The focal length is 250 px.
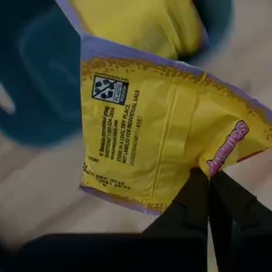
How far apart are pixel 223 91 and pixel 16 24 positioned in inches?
7.23

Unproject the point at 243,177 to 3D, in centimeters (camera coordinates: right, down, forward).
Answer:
(9.4, 3.7, 20.2)

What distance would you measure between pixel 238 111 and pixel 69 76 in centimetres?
15.6

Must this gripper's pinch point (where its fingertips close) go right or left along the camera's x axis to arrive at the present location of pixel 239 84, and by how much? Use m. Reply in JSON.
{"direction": "right", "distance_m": 0.055}

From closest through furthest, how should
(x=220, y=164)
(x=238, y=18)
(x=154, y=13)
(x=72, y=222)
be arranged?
(x=220, y=164), (x=154, y=13), (x=238, y=18), (x=72, y=222)

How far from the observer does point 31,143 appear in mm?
220

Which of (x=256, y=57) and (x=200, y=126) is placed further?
(x=256, y=57)

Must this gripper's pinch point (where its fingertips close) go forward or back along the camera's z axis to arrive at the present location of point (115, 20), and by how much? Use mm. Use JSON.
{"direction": "forward", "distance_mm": 47}

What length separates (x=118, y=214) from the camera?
22.1 centimetres

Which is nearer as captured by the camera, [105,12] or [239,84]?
[105,12]

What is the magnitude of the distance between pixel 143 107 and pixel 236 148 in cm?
3.9

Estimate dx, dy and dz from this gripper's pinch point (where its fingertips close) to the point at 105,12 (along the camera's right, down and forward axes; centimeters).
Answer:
(-4.7, -9.5, 4.7)

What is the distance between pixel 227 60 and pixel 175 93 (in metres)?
0.122

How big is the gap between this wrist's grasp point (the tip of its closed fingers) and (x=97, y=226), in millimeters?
148

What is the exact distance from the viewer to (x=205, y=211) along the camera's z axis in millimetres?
66

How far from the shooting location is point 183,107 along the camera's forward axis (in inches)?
3.63

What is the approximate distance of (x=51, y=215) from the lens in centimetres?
22.9

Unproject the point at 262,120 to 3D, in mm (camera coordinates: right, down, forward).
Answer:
(48, -6, 86)

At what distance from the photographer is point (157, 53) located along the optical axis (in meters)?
0.153

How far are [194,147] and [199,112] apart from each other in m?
0.015

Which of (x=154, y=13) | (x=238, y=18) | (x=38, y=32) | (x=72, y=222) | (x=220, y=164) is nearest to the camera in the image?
(x=220, y=164)

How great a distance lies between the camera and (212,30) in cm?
18.6

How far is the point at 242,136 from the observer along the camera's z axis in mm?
88

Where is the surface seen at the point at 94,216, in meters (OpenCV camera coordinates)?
(-0.036, 0.071, 0.224)

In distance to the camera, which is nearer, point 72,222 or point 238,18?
point 238,18

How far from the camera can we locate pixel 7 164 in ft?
0.742

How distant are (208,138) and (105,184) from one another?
5.1 cm
